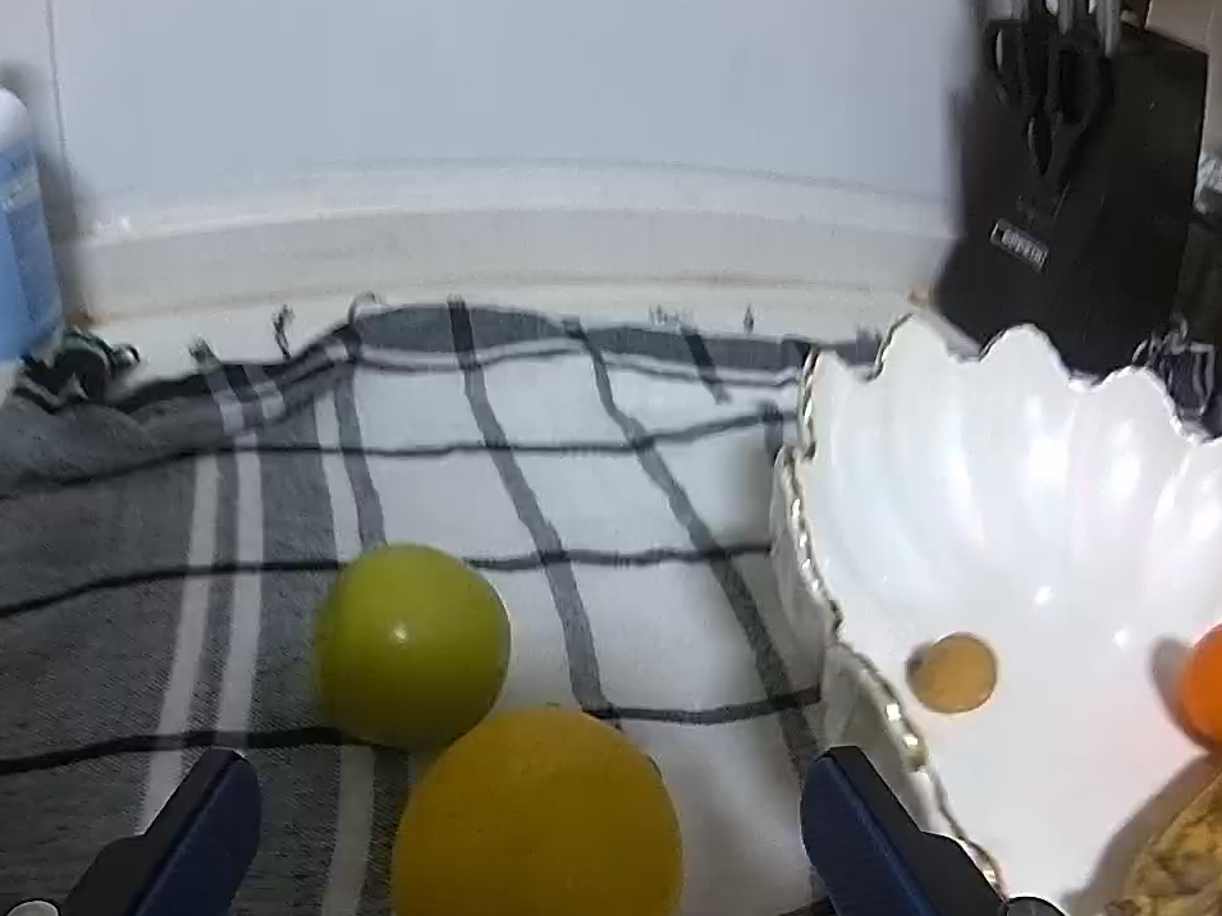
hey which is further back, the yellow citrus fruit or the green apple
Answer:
green apple
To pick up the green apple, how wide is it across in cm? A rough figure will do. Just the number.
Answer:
4
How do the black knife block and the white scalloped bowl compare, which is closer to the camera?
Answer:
white scalloped bowl
